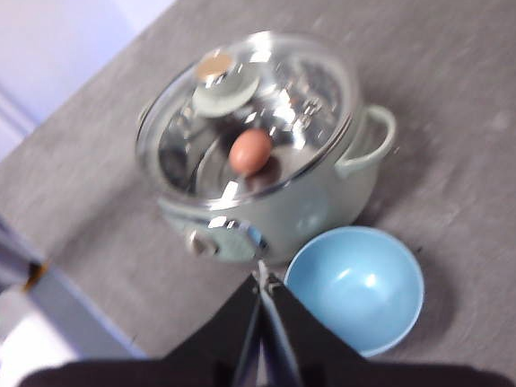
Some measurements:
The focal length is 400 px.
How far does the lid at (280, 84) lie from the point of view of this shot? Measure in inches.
Close to 18.4 in.
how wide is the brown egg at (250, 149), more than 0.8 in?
yes
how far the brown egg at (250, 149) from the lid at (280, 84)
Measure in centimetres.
It's about 8.5 cm.
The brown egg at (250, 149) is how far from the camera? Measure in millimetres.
Roughly 450 mm.
